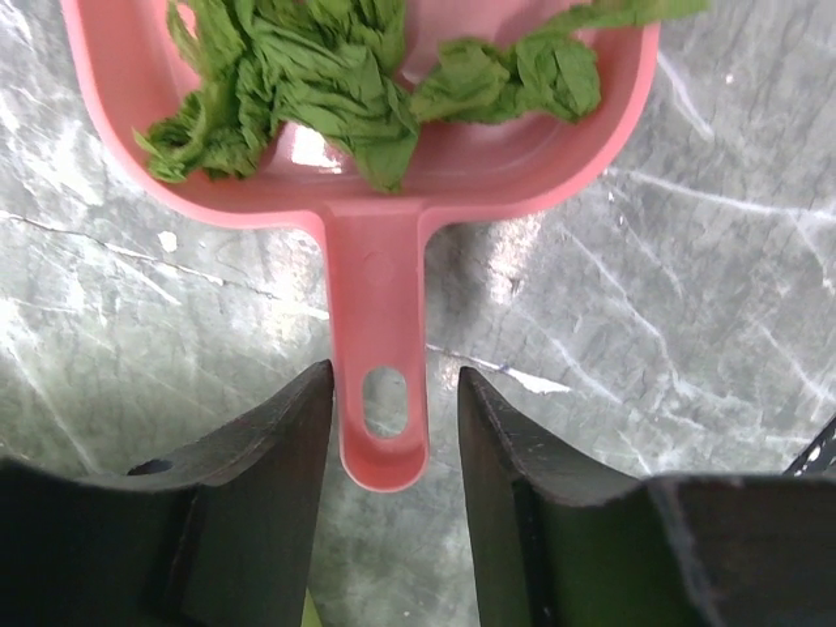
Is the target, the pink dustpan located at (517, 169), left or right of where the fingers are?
right
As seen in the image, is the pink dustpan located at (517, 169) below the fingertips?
no
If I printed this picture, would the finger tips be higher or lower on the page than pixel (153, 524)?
higher
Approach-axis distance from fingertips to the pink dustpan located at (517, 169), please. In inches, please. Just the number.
2.0
